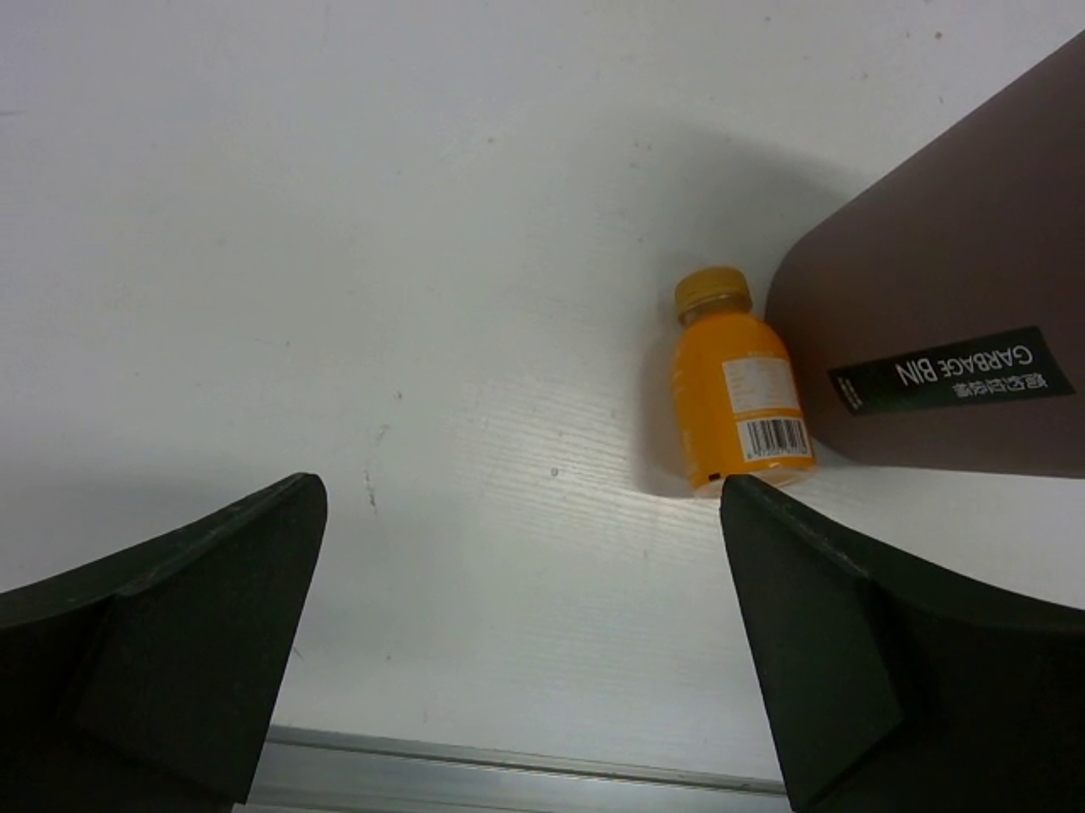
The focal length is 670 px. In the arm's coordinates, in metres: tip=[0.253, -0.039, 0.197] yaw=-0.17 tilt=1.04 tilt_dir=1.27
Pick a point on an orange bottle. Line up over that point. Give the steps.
Orange bottle: pixel (733, 381)
Where the gripper would land: (455, 501)
Error right in the image ≈ 0.126 m
Error up in the image ≈ 0.055 m
Image right, in the arm's axes = (cos(yaw), sin(yaw)) = (cos(-0.17), sin(-0.17)) = (0.986, -0.169)
Image up, in the arm's axes = (-sin(yaw), cos(yaw)) = (0.169, 0.986)
Move = error right · image right + error up · image up = 0.126 · (0.986, -0.169) + 0.055 · (0.169, 0.986) = (0.134, 0.033) m
New position = tip + move = (0.253, -0.039) + (0.134, 0.033) = (0.387, -0.006) m
Distance to move = √(0.134² + 0.033²) = 0.138 m
Lined up already (within 0.02 m)? 0.138 ≥ 0.02, so no
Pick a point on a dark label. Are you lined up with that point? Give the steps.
Dark label: pixel (1007, 365)
Where the gripper would land: (455, 501)
Error right in the image ≈ 0.179 m
Error up in the image ≈ 0.044 m
Image right, in the arm's axes = (cos(yaw), sin(yaw)) = (cos(-0.17), sin(-0.17)) = (0.986, -0.169)
Image up, in the arm's axes = (-sin(yaw), cos(yaw)) = (0.169, 0.986)
Move = error right · image right + error up · image up = 0.179 · (0.986, -0.169) + 0.044 · (0.169, 0.986) = (0.184, 0.013) m
New position = tip + move = (0.253, -0.039) + (0.184, 0.013) = (0.437, -0.026) m
Distance to move = √(0.184² + 0.013²) = 0.184 m
Lined up (within 0.02 m)? 0.184 ≥ 0.02, so no
